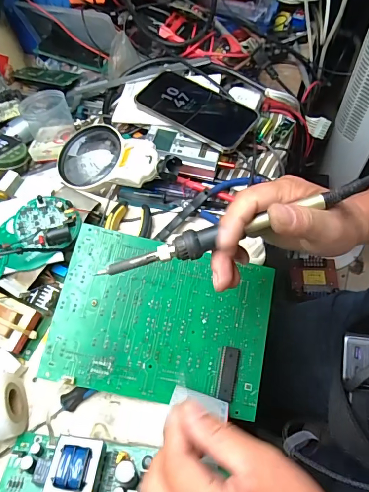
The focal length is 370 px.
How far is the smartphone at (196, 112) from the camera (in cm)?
50.8
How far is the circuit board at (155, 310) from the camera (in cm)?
38.4
